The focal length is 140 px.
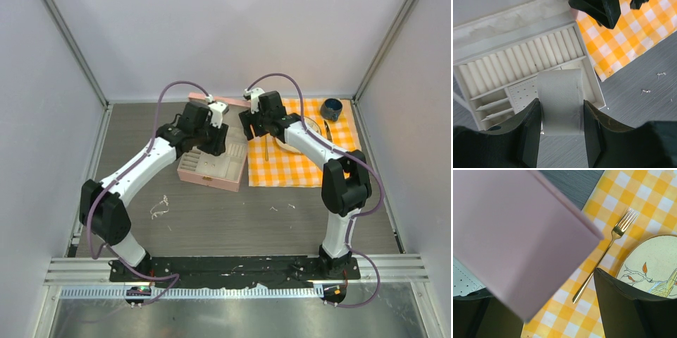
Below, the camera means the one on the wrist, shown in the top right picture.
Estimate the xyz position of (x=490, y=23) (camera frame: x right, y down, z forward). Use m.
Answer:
(-0.106, -0.087, 0.193)

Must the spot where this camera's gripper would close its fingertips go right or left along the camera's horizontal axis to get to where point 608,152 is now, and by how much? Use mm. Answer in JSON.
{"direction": "right", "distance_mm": 23}

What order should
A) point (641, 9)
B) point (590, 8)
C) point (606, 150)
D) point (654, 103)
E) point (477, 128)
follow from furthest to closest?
point (654, 103)
point (641, 9)
point (477, 128)
point (590, 8)
point (606, 150)

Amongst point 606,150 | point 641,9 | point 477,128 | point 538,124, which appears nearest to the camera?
point 606,150

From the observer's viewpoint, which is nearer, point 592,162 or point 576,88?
point 592,162

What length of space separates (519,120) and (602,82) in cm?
29.0

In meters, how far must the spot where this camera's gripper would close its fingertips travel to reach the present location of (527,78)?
0.120

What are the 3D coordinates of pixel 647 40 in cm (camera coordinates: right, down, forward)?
(21.0, -11.4, 34.8)

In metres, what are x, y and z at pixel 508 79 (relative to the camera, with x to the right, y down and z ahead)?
(-0.102, -0.009, 0.246)

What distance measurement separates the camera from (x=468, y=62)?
0.234 m

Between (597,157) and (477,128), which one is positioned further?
(477,128)

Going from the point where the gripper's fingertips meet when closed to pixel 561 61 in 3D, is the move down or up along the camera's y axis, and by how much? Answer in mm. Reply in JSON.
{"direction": "up", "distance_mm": 61}

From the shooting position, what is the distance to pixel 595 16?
0.179m

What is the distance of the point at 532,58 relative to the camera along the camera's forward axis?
253 mm

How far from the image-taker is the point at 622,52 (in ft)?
1.119

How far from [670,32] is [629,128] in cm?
40.6

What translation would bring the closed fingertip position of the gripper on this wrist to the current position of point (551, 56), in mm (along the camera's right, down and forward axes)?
(-22, -71, 108)

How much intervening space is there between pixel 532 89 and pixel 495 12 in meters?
0.129

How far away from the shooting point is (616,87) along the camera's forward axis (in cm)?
35.1

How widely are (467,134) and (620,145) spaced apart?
0.051m

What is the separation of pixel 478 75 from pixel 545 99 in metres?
0.174

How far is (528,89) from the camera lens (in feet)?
0.810

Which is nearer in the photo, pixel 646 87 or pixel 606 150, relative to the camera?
pixel 606 150

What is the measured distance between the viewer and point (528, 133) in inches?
3.39

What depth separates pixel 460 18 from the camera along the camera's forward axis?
17.6 cm

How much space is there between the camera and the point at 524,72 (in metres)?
0.250
